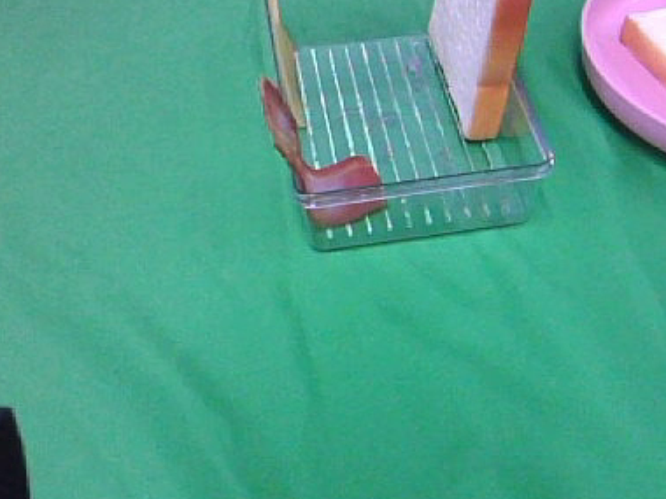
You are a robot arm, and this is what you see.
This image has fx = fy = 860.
What's the depth to the spot at pixel (x=111, y=286), in cm?
Answer:
45.8 cm
What's the depth to the spot at pixel (x=584, y=492), in cm?
Answer:
37.6 cm
What's the depth to the spot at pixel (x=517, y=354), in cm?
Answer:
42.0 cm
What's the depth to the spot at pixel (x=547, y=221), in cm?
Answer:
47.3 cm
What's the depth to the spot at pixel (x=13, y=463), in cm?
Answer:
11.9 cm
What's the depth to the spot at pixel (x=403, y=65), in cm?
Answer:
56.0 cm
Where along the depth axis is the spot at pixel (x=323, y=293), counting from the camera, in cm?
Answer:
44.8 cm
